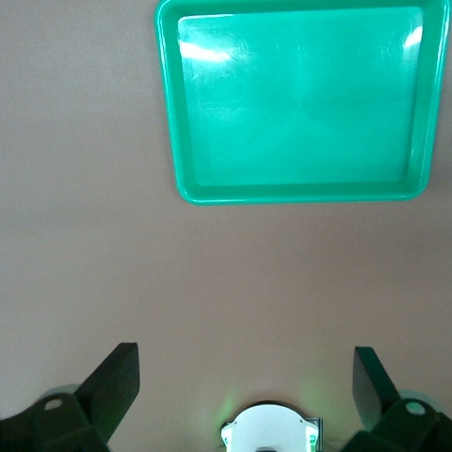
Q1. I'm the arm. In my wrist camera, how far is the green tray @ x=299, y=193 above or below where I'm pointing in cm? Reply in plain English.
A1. For the arm to point straight at the green tray, its up/down shift in the gripper's own frame is 8 cm up.

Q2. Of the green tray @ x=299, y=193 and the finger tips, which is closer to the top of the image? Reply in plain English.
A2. The green tray @ x=299, y=193 is closer to the top edge than the finger tips.

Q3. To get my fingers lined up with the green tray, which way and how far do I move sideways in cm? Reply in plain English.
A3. Seen from the wrist camera, the green tray is offset from the fingertips by 5 cm to the right.

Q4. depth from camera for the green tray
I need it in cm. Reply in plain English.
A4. The picture puts the green tray at a depth of 50 cm.

